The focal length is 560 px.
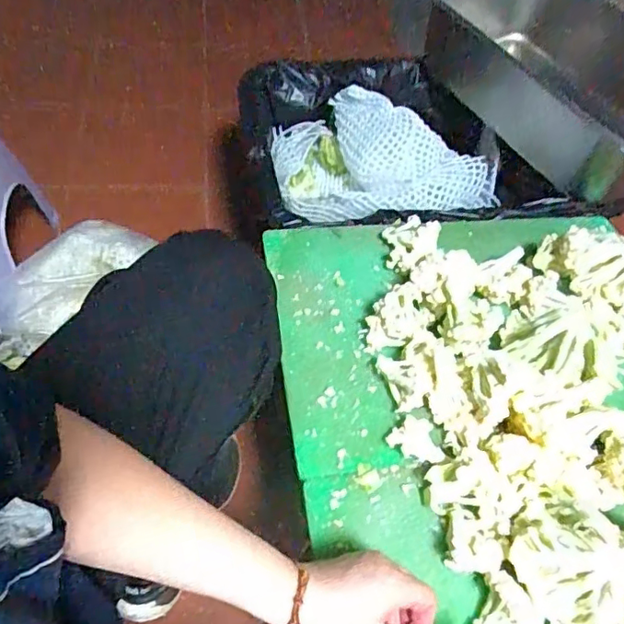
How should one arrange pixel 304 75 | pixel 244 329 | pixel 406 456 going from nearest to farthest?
pixel 244 329 → pixel 406 456 → pixel 304 75

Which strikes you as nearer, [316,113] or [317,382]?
[317,382]

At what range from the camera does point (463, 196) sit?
3.060ft

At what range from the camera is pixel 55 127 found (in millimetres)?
979

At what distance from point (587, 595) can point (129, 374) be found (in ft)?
1.470

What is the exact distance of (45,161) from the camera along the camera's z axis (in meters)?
1.063

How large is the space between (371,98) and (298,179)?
8.11 inches

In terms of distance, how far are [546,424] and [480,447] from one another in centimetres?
7.0

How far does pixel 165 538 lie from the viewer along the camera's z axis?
409mm

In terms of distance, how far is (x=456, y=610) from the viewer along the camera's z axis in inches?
20.66

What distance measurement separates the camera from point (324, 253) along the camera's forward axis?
795 millimetres

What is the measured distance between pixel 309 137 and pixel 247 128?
0.191 meters

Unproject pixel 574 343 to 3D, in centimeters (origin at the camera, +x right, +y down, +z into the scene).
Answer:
(28.8, 3.5, 61.5)

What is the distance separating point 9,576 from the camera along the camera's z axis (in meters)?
0.243

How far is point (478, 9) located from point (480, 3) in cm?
1.6

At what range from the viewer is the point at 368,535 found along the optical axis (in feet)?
1.834

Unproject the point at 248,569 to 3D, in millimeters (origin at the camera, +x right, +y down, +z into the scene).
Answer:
(-47, 193, 422)

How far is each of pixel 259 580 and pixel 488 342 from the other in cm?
38.4

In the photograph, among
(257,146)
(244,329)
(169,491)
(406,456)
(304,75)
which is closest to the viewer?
(169,491)

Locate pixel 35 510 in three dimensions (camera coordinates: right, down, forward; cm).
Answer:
(-12.7, 9.1, 25.7)

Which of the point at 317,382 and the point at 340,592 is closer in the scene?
the point at 340,592

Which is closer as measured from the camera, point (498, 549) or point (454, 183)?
point (498, 549)

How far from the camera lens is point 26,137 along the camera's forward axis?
3.296ft
